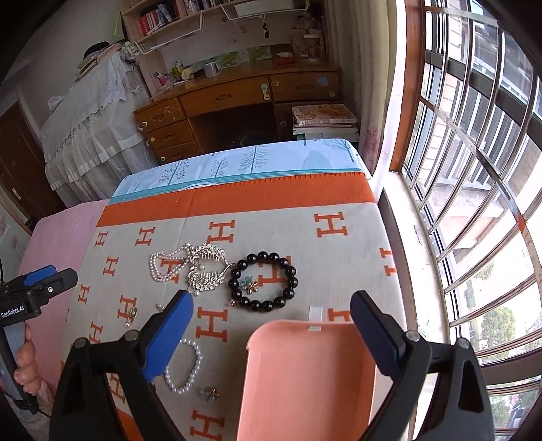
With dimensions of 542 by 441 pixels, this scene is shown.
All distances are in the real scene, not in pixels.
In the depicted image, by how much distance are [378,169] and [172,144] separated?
45.58 inches

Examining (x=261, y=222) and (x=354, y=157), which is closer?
(x=261, y=222)

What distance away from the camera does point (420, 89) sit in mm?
471

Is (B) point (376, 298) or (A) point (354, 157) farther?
(A) point (354, 157)

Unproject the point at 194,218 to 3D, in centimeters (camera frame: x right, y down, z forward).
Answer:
(-14.2, -2.7, 36.1)

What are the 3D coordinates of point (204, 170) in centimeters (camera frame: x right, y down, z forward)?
(-15.6, -14.5, 44.5)

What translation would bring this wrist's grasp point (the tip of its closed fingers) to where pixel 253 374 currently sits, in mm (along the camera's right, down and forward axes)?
(-21, 115, 56)

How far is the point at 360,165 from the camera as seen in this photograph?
379mm

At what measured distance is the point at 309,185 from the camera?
0.36 meters

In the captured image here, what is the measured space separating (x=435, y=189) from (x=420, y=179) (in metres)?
0.15

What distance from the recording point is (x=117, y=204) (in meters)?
0.45

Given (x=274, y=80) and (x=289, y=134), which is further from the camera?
(x=289, y=134)

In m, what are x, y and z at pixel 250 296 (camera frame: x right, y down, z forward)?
(-0.028, 0.083, 0.265)

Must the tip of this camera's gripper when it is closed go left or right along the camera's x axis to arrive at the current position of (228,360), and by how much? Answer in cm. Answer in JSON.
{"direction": "left", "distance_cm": 5.5}

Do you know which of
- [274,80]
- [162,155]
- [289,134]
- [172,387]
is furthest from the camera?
[162,155]

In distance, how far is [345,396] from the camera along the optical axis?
170mm

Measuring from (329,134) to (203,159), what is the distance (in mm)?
518

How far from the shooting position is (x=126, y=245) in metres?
0.36

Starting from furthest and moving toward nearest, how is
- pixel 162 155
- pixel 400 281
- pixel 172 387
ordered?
1. pixel 162 155
2. pixel 400 281
3. pixel 172 387

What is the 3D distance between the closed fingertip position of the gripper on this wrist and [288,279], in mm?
135

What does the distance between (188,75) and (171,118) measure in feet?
1.35

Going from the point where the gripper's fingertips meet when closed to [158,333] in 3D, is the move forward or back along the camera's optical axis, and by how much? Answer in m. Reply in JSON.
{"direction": "back", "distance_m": 0.060}

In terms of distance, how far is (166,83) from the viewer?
1.03 metres

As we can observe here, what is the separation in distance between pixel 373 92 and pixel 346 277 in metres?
0.54

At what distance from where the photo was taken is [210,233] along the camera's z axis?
1.098ft

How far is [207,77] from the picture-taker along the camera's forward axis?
88.7cm

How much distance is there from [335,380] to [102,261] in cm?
49.3
